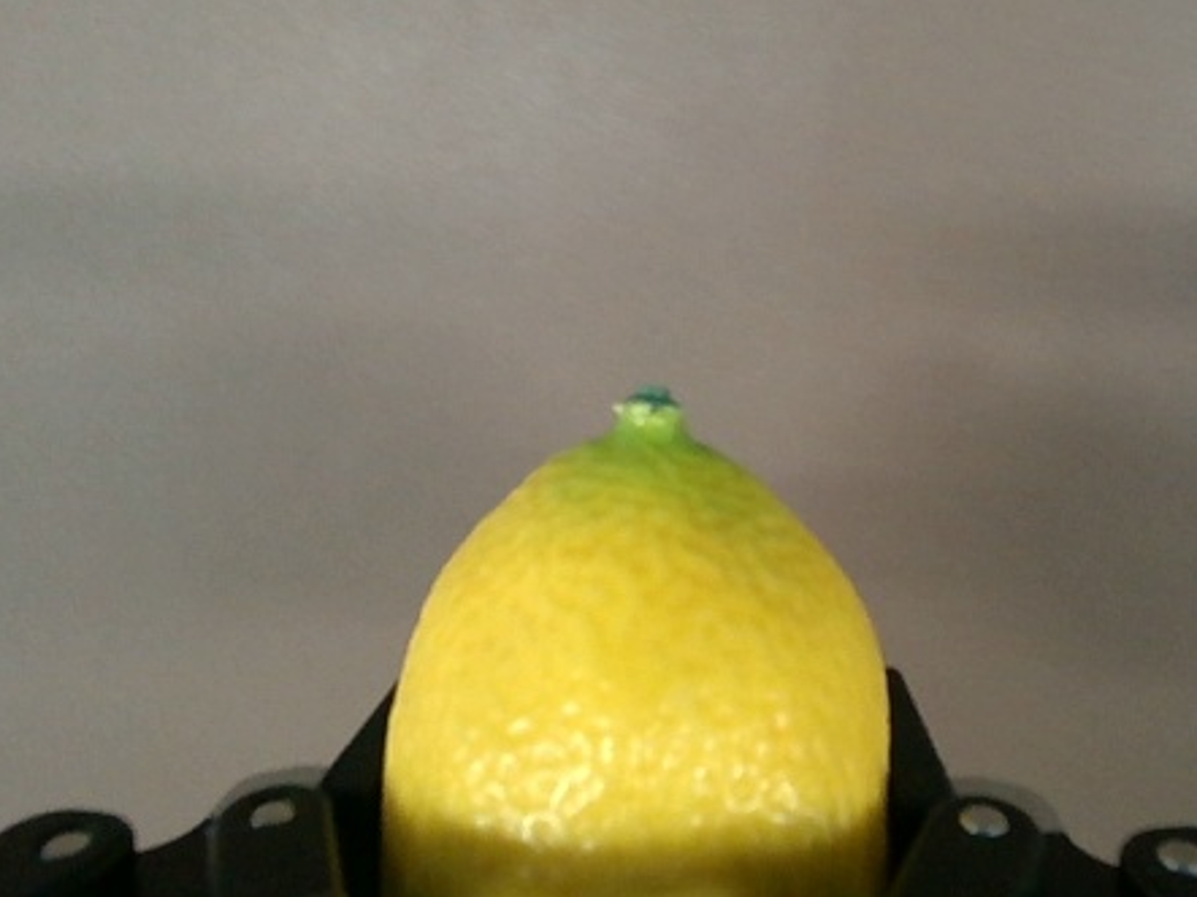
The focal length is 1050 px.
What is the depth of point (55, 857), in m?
0.102
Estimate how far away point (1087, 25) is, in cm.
28.2
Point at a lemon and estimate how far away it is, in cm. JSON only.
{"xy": [637, 789], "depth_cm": 10.2}
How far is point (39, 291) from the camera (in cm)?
33.5
